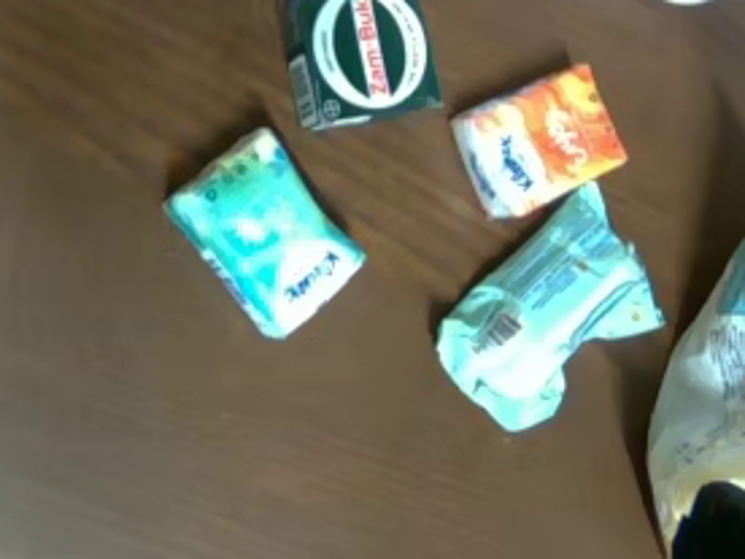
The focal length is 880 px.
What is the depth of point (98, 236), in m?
0.366
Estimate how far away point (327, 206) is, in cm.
40.4
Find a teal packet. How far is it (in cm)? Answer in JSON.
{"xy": [562, 295], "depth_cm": 40.0}
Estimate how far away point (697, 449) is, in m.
0.402
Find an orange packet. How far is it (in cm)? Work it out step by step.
Pixel: (541, 144)
Edge pixels: (517, 92), (560, 195)
Size in pixels = sqrt((560 - 517)**2 + (195 - 92)**2) = 112 px
Physical size ~ 5.2 cm
Distance from the camera = focal length * physical size / size in pixels = 880 * 5.2 / 112 = 40.9 cm
